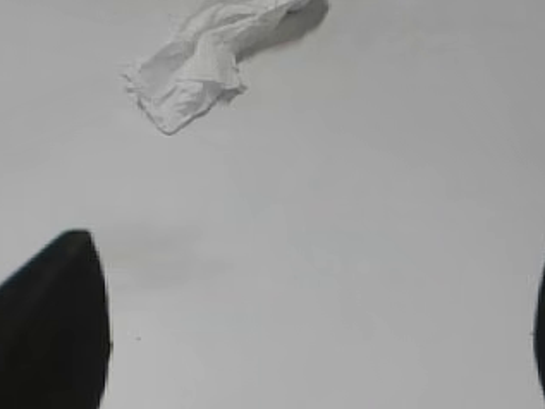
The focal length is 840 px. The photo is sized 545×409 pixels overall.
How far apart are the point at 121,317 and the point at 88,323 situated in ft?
0.79

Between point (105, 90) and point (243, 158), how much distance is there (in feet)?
0.26

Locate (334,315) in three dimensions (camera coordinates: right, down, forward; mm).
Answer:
(26, 46, 355)

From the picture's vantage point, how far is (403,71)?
432 mm

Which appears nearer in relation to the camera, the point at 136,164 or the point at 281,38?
the point at 136,164

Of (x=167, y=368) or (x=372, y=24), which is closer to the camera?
(x=167, y=368)

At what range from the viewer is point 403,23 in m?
0.45

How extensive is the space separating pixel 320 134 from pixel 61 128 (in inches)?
4.79

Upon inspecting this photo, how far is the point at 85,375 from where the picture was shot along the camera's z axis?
114 mm

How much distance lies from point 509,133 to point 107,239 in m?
0.20

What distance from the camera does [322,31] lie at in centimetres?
44.6

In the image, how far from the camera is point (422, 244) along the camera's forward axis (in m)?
0.38

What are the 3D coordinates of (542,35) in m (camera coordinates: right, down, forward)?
(0.150, -0.093, 0.453)

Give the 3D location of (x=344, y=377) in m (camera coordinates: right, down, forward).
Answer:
(0.029, 0.068, 0.341)

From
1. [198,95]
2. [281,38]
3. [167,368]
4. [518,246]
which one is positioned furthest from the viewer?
[281,38]

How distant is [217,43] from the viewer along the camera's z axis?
42.0 centimetres

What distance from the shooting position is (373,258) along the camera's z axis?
1.216 ft

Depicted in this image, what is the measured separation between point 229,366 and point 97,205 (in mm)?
95

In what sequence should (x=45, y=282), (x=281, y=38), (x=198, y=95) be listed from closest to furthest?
(x=45, y=282)
(x=198, y=95)
(x=281, y=38)

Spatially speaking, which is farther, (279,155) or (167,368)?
(279,155)

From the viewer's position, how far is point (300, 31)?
0.45 m

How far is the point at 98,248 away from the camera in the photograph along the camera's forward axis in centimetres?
36.8

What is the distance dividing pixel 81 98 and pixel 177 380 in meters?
0.15
